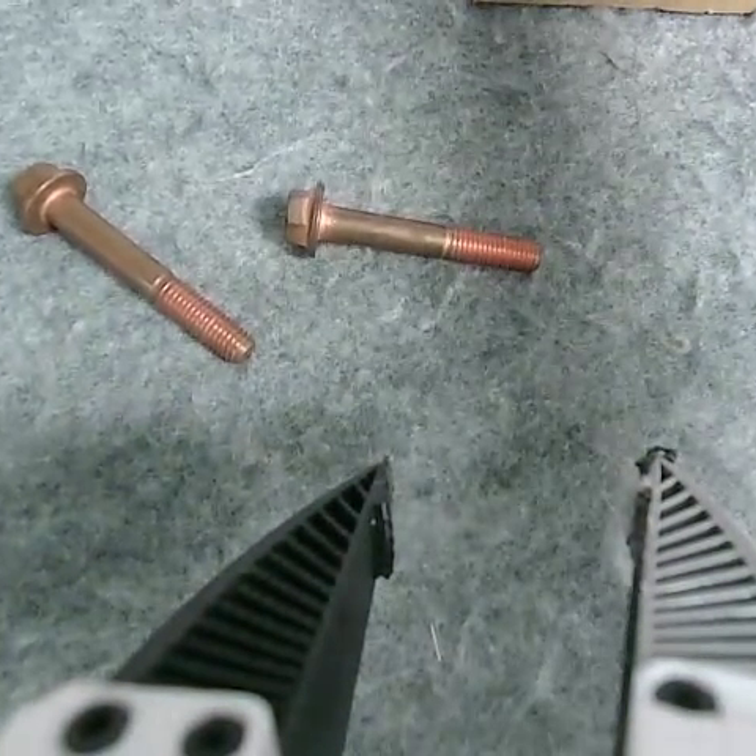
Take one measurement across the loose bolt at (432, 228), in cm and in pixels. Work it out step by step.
True size ≈ 7.0 cm
Edges: (287, 215), (527, 238)
Apparent size = √((527 - 287)² + (238 - 215)²) = 241 px
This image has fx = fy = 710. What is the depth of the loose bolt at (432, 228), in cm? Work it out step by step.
Depth = focal length · true size / apparent size = 710 · 7.0 / 241 = 20.6 cm
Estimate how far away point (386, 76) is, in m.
0.231
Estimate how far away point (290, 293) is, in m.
0.205
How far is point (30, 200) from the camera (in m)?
0.193
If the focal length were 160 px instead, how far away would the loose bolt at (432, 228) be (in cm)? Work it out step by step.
Depth = focal length · true size / apparent size = 160 · 7.0 / 241 = 4.6 cm
